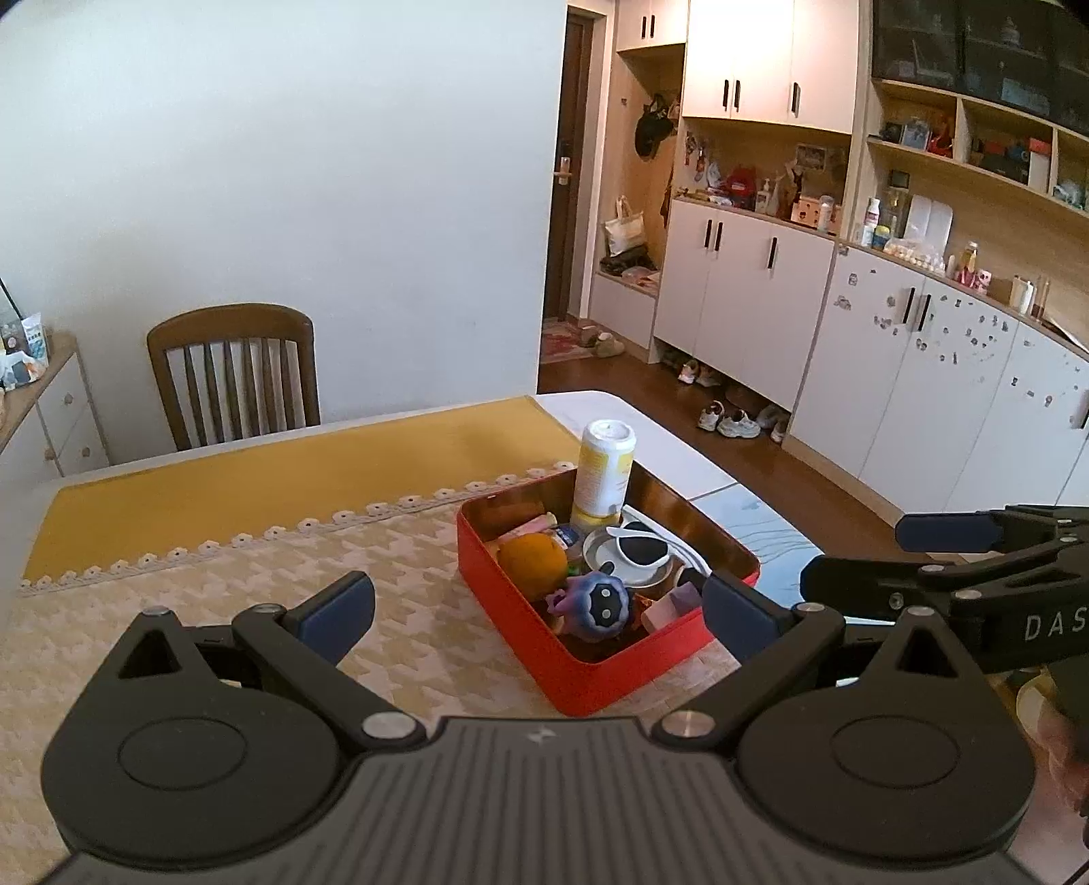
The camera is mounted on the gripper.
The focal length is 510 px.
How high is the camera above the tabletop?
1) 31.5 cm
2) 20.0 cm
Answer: 1) 31.5 cm
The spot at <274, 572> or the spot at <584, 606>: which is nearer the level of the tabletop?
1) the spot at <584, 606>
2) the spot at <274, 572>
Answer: 2) the spot at <274, 572>
